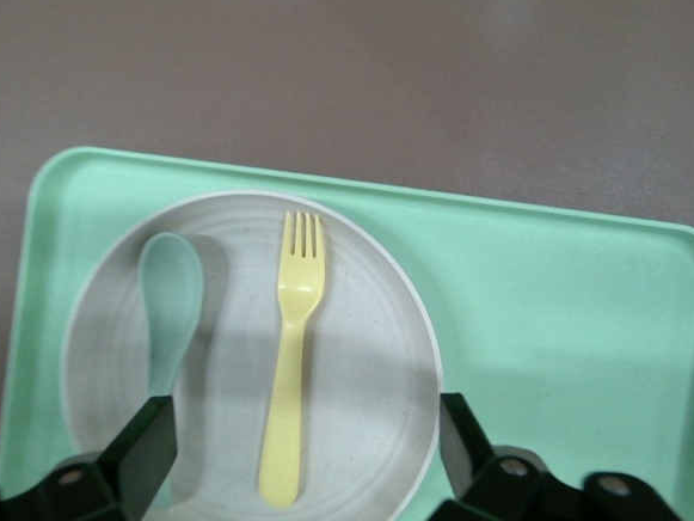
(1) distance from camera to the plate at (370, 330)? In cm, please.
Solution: Roughly 24.9 centimeters from the viewpoint.
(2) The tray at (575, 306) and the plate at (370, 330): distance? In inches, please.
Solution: Approximately 4.2 inches.
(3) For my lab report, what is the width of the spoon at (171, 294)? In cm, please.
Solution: My estimate is 3.0 centimeters.
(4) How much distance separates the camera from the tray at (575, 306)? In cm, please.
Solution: Its depth is about 24.0 centimeters.
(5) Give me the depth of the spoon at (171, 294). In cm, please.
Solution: Approximately 25.4 centimeters.
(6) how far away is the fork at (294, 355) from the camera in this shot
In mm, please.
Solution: Estimated at 245 millimeters.
